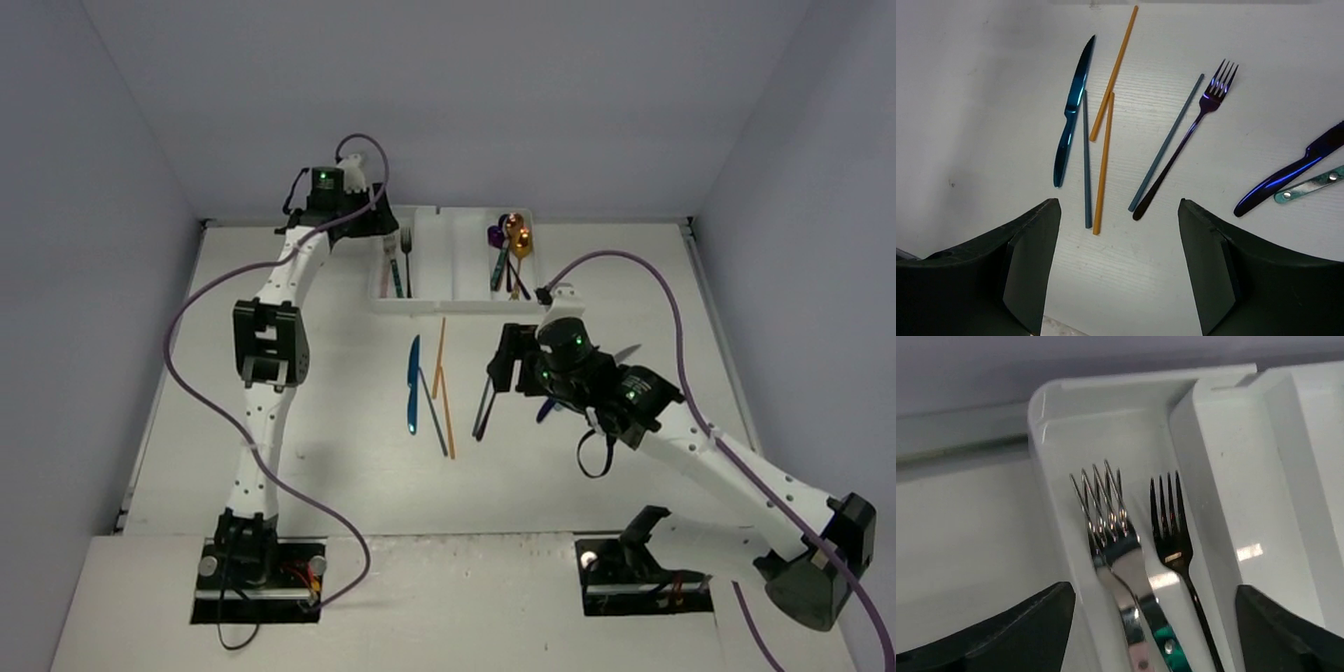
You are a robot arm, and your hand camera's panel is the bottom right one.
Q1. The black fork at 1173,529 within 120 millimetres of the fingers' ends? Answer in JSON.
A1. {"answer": true}

